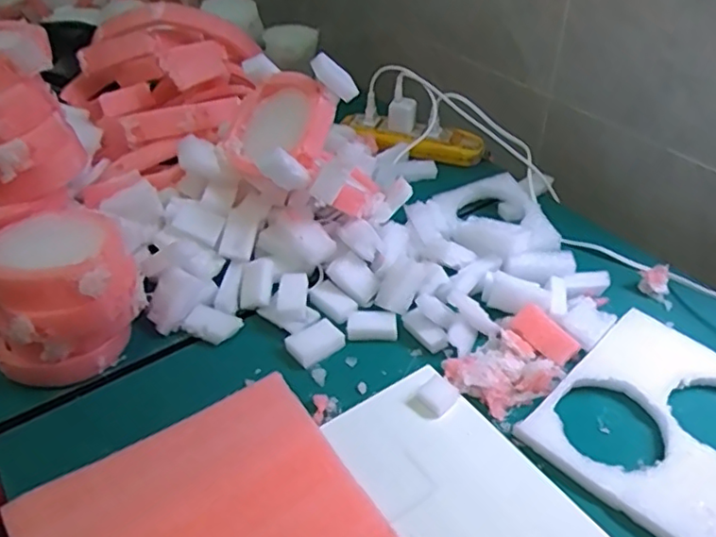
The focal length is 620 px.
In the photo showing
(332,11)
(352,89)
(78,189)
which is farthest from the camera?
(332,11)

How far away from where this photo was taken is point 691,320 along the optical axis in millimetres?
562

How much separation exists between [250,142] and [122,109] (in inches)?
8.28

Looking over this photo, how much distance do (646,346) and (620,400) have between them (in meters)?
0.056

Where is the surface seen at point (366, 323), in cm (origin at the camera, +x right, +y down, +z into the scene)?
(0.8, 4.8, 54.2)

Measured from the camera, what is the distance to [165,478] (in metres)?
0.418

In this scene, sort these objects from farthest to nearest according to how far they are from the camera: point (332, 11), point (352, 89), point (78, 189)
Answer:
point (332, 11)
point (78, 189)
point (352, 89)

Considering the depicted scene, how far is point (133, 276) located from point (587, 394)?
373 mm

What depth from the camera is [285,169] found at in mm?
529

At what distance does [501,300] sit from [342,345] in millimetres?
148

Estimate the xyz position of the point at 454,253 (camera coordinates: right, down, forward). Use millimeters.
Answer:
(89, -14, 572)

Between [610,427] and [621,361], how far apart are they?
0.059 m

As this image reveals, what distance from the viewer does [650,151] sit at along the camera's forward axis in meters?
0.746

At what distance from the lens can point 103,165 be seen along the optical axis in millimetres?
661

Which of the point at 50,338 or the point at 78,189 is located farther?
the point at 78,189

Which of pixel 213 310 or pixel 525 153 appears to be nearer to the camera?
pixel 213 310

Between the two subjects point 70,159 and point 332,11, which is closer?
point 70,159

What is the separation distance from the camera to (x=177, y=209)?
589 millimetres

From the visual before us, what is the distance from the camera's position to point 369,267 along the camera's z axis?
0.589m

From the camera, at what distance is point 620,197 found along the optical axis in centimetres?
79.0

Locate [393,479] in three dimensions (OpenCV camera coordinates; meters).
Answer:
(0.025, 0.147, 0.430)

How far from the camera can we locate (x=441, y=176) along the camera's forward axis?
75.2cm

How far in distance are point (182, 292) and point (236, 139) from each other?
0.158m
